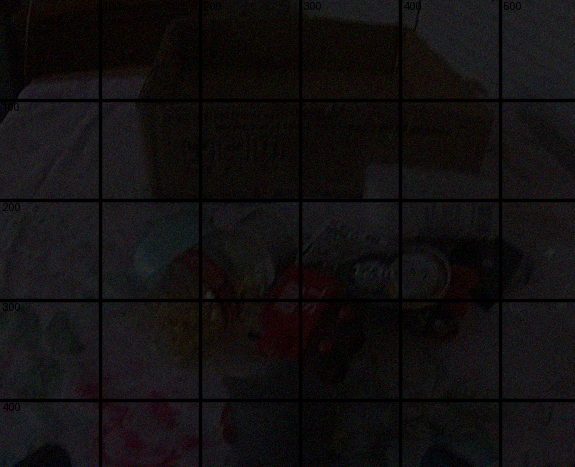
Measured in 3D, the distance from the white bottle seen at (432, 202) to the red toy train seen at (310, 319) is 12.3 cm.
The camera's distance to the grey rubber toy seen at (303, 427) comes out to 20.7 cm.
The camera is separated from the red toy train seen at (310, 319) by 26.3 cm.
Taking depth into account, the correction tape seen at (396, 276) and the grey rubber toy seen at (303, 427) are 11.0 cm apart.
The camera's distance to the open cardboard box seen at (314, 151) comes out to 37.2 cm.
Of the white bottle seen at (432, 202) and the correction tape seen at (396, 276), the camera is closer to the correction tape.
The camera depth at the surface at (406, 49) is 55.0 cm.
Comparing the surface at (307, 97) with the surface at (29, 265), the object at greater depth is the surface at (307, 97).
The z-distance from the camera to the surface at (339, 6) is 130.6 cm.
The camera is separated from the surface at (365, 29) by 55.7 cm.
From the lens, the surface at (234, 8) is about 162.6 cm away.
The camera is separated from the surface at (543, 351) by 25.2 cm.
